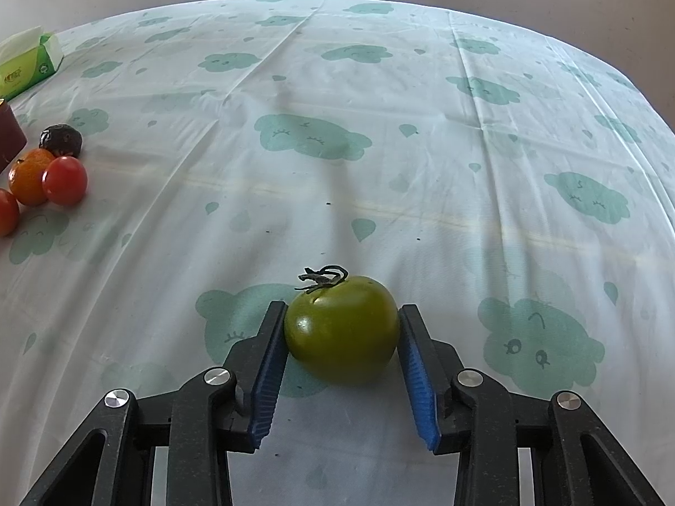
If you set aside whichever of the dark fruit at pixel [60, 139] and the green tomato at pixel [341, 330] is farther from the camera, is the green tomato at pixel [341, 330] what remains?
yes
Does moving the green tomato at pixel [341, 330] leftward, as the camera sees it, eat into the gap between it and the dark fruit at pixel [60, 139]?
yes
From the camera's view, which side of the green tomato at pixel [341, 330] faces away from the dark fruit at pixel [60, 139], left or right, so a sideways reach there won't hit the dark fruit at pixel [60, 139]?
right
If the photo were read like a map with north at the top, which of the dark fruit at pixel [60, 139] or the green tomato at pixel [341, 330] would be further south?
the green tomato
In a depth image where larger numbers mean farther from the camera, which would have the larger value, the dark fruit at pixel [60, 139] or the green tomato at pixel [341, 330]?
the dark fruit
